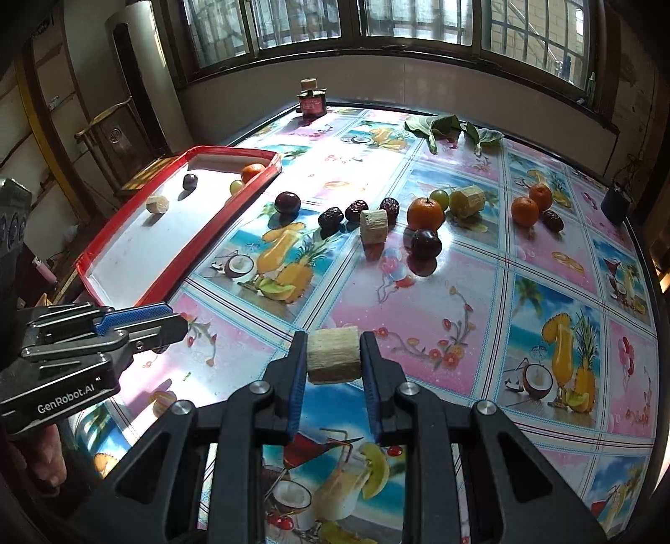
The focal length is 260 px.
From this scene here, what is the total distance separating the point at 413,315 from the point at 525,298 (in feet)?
0.372

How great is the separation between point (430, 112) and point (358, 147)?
249 mm

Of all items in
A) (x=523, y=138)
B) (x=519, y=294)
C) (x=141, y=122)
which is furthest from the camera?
(x=141, y=122)

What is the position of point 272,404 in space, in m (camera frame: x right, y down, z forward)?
(-0.019, 0.042, 0.075)

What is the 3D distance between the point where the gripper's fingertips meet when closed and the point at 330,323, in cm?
6.8

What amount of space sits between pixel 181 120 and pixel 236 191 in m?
1.834

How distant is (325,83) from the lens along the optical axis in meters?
1.042

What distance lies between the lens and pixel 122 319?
123mm

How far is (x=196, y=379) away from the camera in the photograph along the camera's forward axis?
175 millimetres

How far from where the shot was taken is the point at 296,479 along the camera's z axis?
0.127 meters

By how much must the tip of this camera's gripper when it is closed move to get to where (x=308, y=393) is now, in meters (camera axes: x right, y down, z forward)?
(-0.017, 0.045, 0.036)

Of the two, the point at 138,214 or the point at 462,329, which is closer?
the point at 462,329

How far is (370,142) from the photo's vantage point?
0.381 m

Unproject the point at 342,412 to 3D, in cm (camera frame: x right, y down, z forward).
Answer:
(0.7, 9.2, 15.5)

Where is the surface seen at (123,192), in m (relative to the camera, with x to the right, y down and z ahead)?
(-1.238, -0.492, 1.094)

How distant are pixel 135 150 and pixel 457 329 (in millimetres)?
1868

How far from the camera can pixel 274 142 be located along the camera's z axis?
423 millimetres

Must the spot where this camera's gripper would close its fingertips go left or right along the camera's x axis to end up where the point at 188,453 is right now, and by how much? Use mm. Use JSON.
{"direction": "left", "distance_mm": 42}

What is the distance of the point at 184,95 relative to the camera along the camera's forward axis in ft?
4.335

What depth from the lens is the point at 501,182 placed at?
294 mm

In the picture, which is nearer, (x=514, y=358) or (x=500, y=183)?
(x=514, y=358)

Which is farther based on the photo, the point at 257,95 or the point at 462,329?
the point at 257,95

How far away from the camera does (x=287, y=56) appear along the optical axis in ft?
3.268

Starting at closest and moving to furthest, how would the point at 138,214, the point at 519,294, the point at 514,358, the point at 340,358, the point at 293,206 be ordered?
1. the point at 340,358
2. the point at 514,358
3. the point at 519,294
4. the point at 293,206
5. the point at 138,214

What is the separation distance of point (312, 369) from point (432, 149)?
38.0 cm

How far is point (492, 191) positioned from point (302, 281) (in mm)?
271

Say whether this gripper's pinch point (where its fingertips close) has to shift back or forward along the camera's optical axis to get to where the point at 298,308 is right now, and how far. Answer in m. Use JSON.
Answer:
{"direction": "forward", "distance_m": 0.079}
